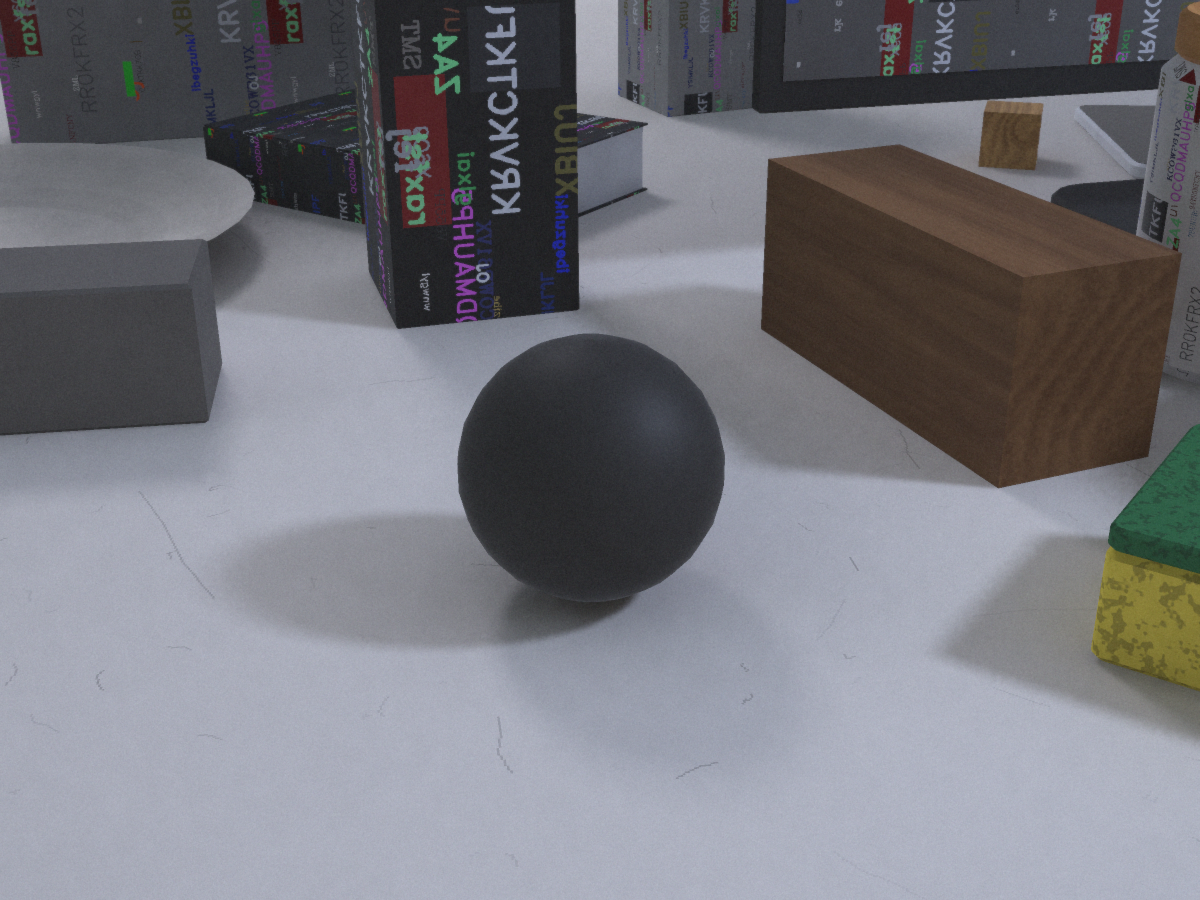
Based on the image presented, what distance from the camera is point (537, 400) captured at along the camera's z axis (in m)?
0.342

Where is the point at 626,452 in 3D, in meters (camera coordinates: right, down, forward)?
(0.006, 0.001, 0.337)

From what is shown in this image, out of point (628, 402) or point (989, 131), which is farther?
point (989, 131)

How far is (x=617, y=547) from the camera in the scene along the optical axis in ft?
1.120

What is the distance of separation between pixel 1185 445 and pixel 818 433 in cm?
12.3

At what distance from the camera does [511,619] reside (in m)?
0.367

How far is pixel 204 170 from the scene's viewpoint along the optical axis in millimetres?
696

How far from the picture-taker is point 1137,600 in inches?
13.21

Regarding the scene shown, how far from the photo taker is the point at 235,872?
284 millimetres

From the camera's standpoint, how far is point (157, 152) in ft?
2.372

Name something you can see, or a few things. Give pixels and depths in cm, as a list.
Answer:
- ball (590, 467): 33.5 cm

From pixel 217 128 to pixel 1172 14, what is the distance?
435 millimetres

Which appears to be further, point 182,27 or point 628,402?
point 182,27

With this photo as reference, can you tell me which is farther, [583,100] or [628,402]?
[583,100]

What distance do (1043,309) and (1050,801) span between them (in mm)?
159

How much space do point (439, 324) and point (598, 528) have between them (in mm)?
239

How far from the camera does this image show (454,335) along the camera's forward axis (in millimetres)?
550

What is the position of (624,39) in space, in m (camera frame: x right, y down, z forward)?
(0.015, -0.257, 0.922)
